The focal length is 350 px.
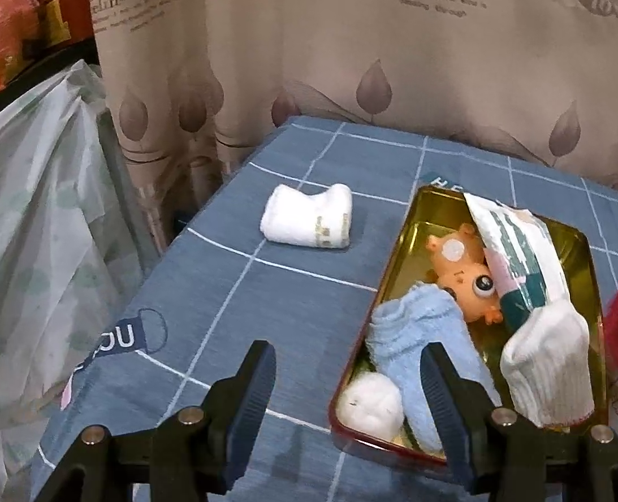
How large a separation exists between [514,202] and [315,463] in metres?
0.351

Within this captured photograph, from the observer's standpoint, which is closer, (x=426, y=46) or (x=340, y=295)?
(x=340, y=295)

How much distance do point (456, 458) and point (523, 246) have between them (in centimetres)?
20.0

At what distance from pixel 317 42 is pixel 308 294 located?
356 millimetres

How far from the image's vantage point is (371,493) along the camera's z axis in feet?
0.567

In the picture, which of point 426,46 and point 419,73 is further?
point 419,73

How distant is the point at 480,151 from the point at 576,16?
246mm

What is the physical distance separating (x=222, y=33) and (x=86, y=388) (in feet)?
1.468

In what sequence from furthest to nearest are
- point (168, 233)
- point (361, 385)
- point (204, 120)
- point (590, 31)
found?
point (168, 233) > point (204, 120) > point (590, 31) > point (361, 385)

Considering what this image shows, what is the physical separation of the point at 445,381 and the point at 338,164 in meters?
0.356

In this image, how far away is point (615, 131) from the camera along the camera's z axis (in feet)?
1.079

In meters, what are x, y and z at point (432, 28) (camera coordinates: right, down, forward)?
(0.146, -0.280, 0.348)

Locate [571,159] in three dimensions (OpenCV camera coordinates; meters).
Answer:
(0.387, -0.140, 0.394)

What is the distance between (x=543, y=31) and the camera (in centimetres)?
29.1

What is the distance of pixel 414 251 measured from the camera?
0.990ft

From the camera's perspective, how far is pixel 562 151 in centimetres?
39.2

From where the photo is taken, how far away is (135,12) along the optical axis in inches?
14.28

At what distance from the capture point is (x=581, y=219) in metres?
0.331

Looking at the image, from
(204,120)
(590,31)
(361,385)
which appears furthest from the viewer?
(204,120)

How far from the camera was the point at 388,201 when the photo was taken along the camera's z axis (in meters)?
0.368

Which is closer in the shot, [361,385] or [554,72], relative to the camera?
[361,385]

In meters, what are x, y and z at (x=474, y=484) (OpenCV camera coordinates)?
(0.035, 0.052, 0.058)

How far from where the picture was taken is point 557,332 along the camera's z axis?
6.54 inches
